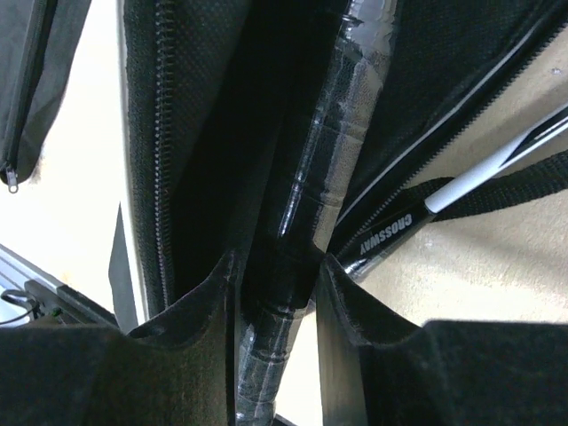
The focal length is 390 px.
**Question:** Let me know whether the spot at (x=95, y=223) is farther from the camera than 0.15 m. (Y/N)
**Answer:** Y.

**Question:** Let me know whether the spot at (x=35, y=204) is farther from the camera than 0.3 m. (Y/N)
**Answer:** Y.

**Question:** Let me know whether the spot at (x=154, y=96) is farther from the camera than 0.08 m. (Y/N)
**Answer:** Y.

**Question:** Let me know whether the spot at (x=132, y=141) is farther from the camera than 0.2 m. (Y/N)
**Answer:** N.

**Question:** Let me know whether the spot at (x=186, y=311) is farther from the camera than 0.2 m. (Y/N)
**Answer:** N.

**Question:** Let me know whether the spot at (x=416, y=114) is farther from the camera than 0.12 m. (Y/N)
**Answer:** Y.

